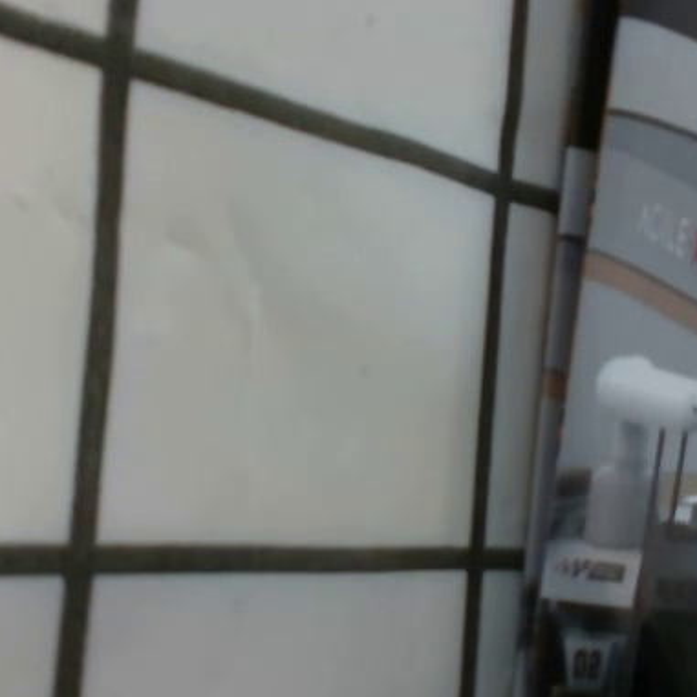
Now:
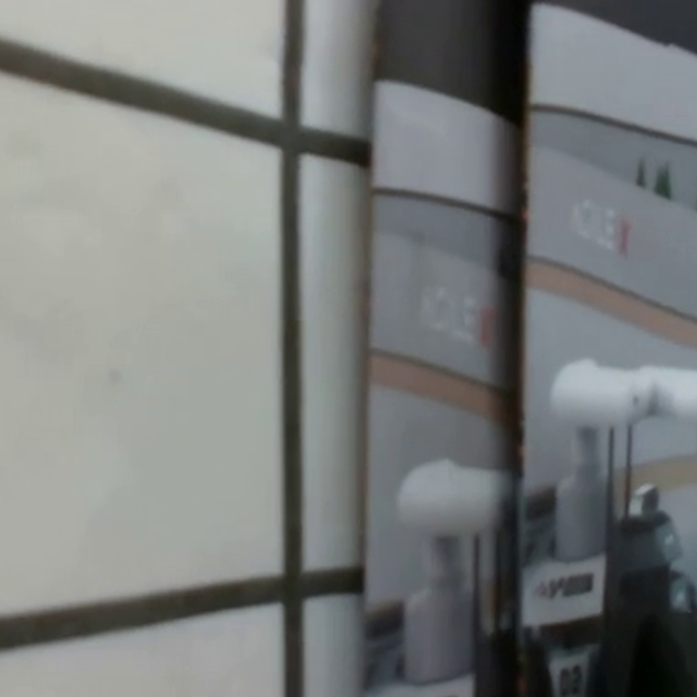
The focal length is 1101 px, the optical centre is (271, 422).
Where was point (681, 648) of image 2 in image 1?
on the gripper
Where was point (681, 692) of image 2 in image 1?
on the gripper
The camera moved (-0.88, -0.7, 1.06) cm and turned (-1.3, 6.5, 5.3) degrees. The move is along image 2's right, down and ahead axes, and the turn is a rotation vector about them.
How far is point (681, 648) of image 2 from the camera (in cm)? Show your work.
Same point in image 1: it moves with the camera, so can't triangulate
Estimated depth ≈ 10.2 cm
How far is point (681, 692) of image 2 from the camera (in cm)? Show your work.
Same point in image 1: it moves with the camera, so can't triangulate
Estimated depth ≈ 9.5 cm
